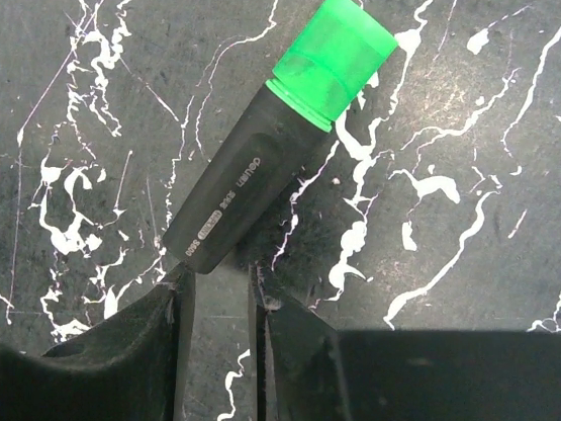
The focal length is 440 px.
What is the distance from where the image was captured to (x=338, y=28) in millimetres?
133

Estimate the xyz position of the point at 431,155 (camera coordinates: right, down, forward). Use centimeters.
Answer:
(5.1, -1.9, 15.6)

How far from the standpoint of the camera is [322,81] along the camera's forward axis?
0.138 meters

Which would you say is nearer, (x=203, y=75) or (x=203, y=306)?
(x=203, y=75)

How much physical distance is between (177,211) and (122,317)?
87mm

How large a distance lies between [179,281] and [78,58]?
102 millimetres

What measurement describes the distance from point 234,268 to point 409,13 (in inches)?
4.36

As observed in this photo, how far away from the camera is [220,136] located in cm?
16.3

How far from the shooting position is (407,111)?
15.3 centimetres

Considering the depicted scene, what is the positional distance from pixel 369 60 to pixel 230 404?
15.6 cm

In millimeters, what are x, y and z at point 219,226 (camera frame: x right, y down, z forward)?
(-22, 6, 160)

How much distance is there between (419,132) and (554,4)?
0.052m

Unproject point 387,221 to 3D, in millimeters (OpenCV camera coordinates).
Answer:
(39, 4, 164)

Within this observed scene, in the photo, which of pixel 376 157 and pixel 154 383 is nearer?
pixel 154 383

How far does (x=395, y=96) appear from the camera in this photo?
0.498ft

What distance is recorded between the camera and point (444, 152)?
155mm

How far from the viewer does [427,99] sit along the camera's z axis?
151 millimetres

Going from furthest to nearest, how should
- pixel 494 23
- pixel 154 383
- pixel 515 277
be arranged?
1. pixel 515 277
2. pixel 494 23
3. pixel 154 383

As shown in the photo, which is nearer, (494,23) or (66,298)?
(494,23)

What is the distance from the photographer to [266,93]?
143 millimetres

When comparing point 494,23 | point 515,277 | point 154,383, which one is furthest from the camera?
point 515,277

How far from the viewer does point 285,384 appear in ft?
0.166
